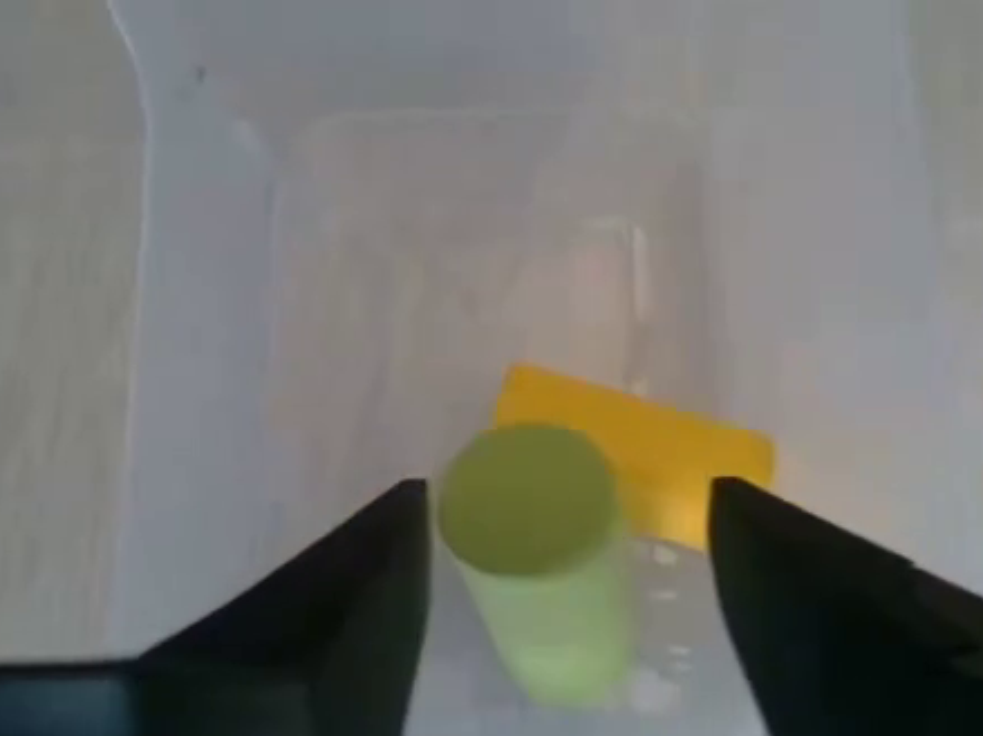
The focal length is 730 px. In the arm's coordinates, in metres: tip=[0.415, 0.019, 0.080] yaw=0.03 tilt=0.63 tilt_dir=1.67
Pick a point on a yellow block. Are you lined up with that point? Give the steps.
Yellow block: at (643, 457)
Where the gripper would land, going straight down: (567, 524)
Offset right in the picture ≈ 0.019 m
Offset up in the picture ≈ 0.018 m
Picture right, in the arm's axes = (cos(yaw), sin(yaw)) = (cos(0.03), sin(0.03)) = (1.000, 0.030)
Picture up, in the arm's axes = (-sin(yaw), cos(yaw)) = (-0.030, 1.000)
Move = offset right × picture right + offset up × picture up = 0.019 × (1.000, 0.030) + 0.018 × (-0.030, 1.000) = (0.018, 0.019) m
Target = tip + move = (0.415, 0.019) + (0.018, 0.019) = (0.433, 0.038) m
Length of the move = √(0.018² + 0.019²) = 0.026 m
Lined up (within 0.02 m)? 0.026 ≥ 0.02, so no
